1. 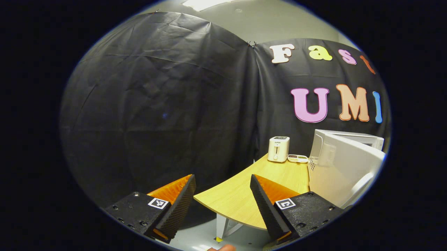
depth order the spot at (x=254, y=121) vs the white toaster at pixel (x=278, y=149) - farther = The spot at (x=254, y=121)
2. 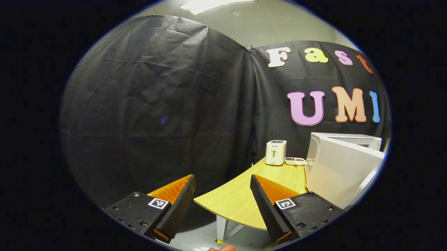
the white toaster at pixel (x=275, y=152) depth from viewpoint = 25.9 inches
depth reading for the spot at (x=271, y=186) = 3.9 inches
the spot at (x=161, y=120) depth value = 17.6 inches
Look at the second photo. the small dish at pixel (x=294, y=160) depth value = 25.6 inches
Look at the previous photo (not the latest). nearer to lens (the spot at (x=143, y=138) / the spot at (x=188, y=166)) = The spot at (x=143, y=138)
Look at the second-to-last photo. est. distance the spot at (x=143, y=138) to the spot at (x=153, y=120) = 3.7 inches
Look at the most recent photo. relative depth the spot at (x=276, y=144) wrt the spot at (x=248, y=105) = -10.1 inches
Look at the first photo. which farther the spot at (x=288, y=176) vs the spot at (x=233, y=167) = The spot at (x=233, y=167)
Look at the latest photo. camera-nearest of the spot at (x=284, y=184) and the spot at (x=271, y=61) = The spot at (x=284, y=184)
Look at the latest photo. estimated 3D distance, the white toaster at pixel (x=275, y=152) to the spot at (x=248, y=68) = 35.9 inches
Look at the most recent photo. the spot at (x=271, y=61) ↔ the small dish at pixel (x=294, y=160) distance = 41.4 inches
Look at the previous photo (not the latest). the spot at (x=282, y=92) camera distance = 31.9 inches
